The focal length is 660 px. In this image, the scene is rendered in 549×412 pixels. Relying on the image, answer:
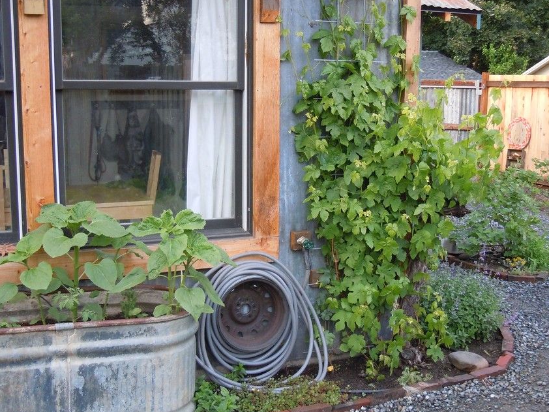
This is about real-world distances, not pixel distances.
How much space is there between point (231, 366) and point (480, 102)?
11649 mm

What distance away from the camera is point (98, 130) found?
4023 mm

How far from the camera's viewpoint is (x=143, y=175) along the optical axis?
4.17 metres

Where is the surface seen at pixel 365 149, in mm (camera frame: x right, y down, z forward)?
(610, -381, 4453)

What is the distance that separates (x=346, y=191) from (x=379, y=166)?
0.90ft

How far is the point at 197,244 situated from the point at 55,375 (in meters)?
0.99

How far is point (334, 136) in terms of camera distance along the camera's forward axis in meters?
4.35

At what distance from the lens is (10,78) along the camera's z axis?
3.69m

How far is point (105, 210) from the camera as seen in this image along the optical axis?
409cm

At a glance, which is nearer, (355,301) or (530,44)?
(355,301)

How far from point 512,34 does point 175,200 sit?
21787 mm

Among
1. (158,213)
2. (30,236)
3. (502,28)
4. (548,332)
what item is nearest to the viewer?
(30,236)

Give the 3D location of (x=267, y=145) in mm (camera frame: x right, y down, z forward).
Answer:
(-44, -389, 4296)

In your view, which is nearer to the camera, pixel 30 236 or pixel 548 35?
pixel 30 236

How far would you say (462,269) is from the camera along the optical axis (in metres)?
7.04

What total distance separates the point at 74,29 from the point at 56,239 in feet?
4.13

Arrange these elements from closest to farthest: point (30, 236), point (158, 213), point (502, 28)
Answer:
1. point (30, 236)
2. point (158, 213)
3. point (502, 28)

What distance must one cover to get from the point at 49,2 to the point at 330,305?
99.8 inches

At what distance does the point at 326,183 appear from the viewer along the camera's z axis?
442cm

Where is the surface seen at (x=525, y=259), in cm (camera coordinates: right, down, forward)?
(270, 57, 717)

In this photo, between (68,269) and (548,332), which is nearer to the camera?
(68,269)

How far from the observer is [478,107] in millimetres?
15743

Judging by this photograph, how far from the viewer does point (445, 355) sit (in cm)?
483
